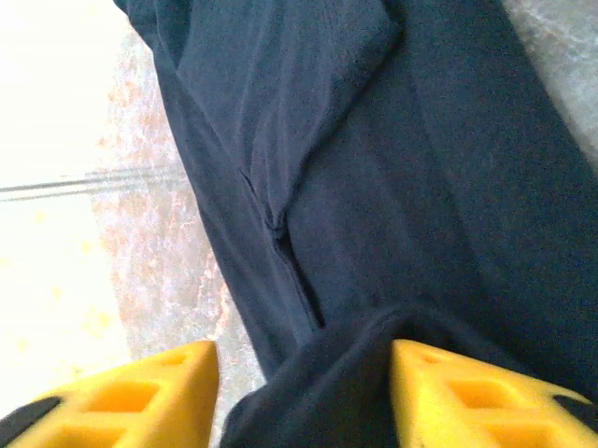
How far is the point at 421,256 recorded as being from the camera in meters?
0.12

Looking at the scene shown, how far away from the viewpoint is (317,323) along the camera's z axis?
16.4 cm

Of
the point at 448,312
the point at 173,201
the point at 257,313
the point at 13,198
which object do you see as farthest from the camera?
the point at 13,198

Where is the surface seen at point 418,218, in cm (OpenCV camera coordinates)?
(3.8, -0.1, 12.0)

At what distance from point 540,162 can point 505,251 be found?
0.081ft

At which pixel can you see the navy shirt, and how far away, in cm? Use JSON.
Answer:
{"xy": [420, 140], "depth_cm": 11.5}

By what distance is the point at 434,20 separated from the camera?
103 mm

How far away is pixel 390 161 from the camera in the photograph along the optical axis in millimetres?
124

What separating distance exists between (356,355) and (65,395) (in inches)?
2.38

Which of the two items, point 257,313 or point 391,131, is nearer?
point 391,131

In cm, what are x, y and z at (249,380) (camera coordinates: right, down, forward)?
(-4.0, 11.8, 26.8)

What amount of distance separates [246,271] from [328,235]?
8.1cm

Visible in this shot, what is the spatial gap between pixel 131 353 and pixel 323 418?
2.095 feet

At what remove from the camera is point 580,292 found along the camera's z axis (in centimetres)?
8.9

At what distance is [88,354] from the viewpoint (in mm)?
638

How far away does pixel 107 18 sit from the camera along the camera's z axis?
14.21 inches

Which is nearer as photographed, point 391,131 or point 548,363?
point 548,363

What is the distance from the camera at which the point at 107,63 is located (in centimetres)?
41.5
